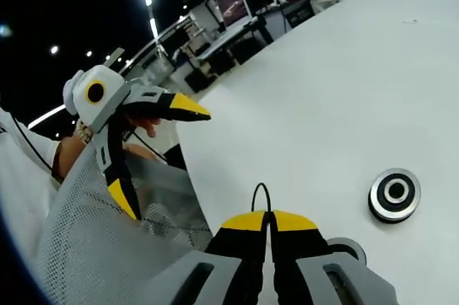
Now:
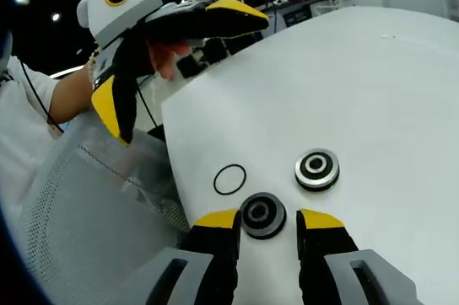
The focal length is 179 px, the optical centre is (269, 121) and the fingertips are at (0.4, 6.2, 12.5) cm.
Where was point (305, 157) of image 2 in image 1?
[381, 181]
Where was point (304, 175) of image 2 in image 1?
[381, 206]
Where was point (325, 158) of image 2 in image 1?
[406, 183]
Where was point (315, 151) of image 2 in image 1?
[392, 172]
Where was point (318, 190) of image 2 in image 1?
[398, 221]
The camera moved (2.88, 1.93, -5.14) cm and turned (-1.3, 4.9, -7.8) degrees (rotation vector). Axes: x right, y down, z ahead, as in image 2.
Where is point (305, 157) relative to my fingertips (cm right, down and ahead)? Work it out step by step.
In image 1: (381, 181)
Lens distortion: too large to triangulate
Estimated depth ≈ 16.8 cm
Right of the camera = (x − centre x) × depth / focal length = (305 − 269) × 16.8 / 179 = 3.4 cm
Down from the camera = (y − centre y) × depth / focal length = (157 − 121) × 16.8 / 179 = 3.4 cm
From the fingertips = (right, down, depth) − fingertips = (3.4, 3.4, 16.8) − (0.4, 6.2, 12.5) = (3.0, -2.8, 4.3) cm
If I closed now, would that point be between the fingertips? no
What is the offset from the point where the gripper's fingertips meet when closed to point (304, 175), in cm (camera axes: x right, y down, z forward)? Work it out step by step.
In image 1: (381, 206)
Lens distortion: too large to triangulate
Estimated depth ≈ 15.4 cm
Right of the camera ≈ 3.2 cm
Down from the camera ≈ 4.9 cm
From the fingertips = (right, down, depth) − fingertips = (3.2, 4.9, 15.4) − (0.4, 6.2, 12.5) = (2.8, -1.3, 2.9) cm
If I closed now, would that point be between the fingertips? no
